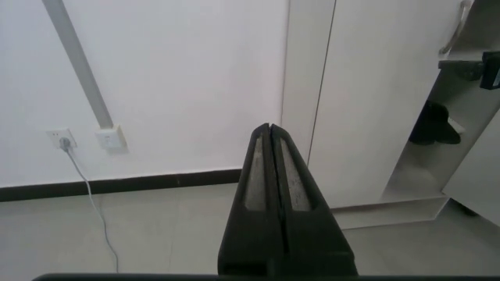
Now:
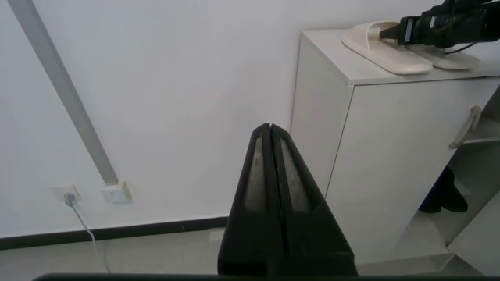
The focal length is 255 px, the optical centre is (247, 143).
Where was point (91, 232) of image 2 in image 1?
[89, 183]
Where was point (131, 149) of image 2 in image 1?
[126, 89]
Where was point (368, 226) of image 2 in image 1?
[361, 155]
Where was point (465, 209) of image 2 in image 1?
[458, 141]
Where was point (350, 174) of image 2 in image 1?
[338, 81]
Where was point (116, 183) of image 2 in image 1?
[111, 126]
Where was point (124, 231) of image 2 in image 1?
[120, 184]
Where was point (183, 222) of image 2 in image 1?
[179, 176]
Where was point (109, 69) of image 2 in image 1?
out of view
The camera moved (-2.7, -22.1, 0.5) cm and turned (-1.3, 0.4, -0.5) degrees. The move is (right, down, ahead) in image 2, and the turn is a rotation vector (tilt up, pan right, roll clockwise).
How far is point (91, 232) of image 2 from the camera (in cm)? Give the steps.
Match in image 1: (89, 183)
Lens distortion: small
Corrected for the turn = (89, 183) rotated by (1.3, -0.4, 0.5) degrees = (87, 176)
Parallax in y = 176 - 232 = -56 px
Pixels from centre = 176 - 143 = 33 px
Depth = (focal length * move down - pixels from centre * move ahead) / parallax = (255 * (-22.1) - 33 * 0.5) / (-56) = (-5635.5 - 16.5) / (-56) = -5652 / (-56) = 100.9 cm
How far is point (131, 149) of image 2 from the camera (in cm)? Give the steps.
Match in image 1: (126, 89)
Lens distortion: small
Corrected for the turn = (126, 89) rotated by (1.3, -0.4, 0.5) degrees = (124, 82)
Parallax in y = 82 - 149 = -67 px
Pixels from centre = 82 - 143 = -61 px
Depth = (focal length * move down - pixels from centre * move ahead) / parallax = (255 * (-22.1) - (-61) * 0.5) / (-67) = (-5635.5 - (-30.5)) / (-67) = -5605 / (-67) = 83.7 cm
